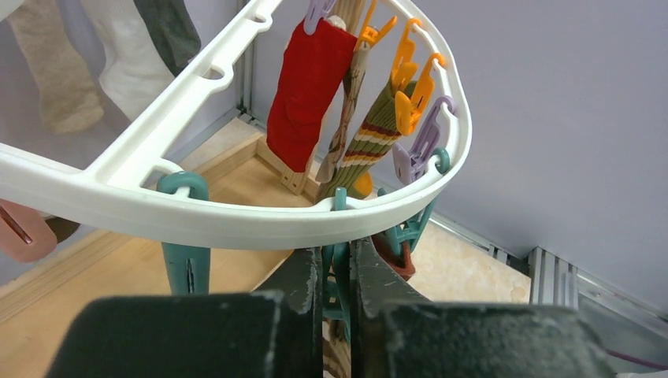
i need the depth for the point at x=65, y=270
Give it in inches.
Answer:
The range from the camera to the point at x=65, y=270 is 18.1 in.
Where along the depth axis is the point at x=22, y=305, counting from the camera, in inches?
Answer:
The point at x=22, y=305 sits 17.1 in from the camera.
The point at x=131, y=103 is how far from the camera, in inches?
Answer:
The camera depth at the point at x=131, y=103 is 16.5 in.
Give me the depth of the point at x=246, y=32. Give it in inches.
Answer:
The camera sees the point at x=246, y=32 at a depth of 6.5 in.
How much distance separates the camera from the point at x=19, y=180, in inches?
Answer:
The camera is separated from the point at x=19, y=180 by 3.6 in.
